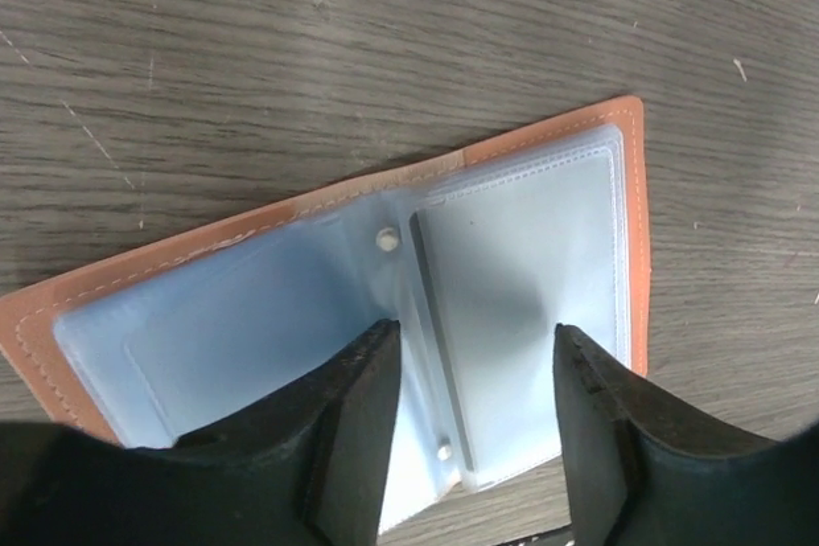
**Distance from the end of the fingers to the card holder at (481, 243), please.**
Approx. 2.5 centimeters.

